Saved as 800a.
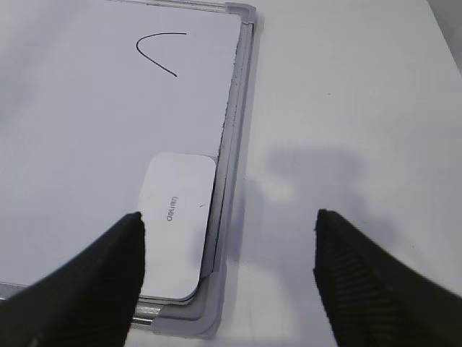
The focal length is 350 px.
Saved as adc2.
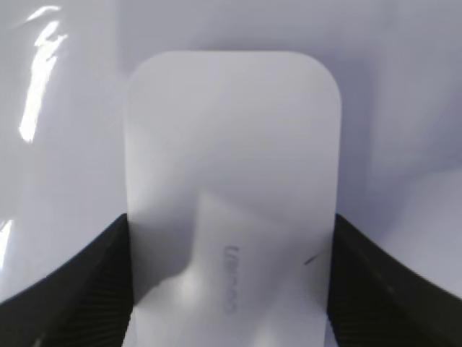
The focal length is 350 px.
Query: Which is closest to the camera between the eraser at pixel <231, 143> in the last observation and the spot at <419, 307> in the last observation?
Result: The spot at <419, 307> in the last observation.
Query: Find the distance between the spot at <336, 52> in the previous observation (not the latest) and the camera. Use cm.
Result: 49.1 centimetres.
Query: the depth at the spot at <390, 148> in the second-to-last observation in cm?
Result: 39.6 centimetres.
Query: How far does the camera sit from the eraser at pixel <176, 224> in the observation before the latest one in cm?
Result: 28.6 centimetres.
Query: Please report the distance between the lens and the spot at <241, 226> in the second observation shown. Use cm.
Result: 10.7 centimetres.
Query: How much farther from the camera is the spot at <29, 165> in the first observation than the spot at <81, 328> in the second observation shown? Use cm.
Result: 28.7 centimetres.
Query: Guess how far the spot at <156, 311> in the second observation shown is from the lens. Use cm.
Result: 11.4 centimetres.
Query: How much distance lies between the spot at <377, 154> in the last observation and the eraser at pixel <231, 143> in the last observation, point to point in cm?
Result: 5.8 centimetres.
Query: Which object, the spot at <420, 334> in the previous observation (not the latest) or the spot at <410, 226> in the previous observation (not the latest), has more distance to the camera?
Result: The spot at <410, 226> in the previous observation (not the latest).
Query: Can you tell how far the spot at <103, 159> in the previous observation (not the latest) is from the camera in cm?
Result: 36.6 centimetres.
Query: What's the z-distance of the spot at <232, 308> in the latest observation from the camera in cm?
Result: 11.3 centimetres.
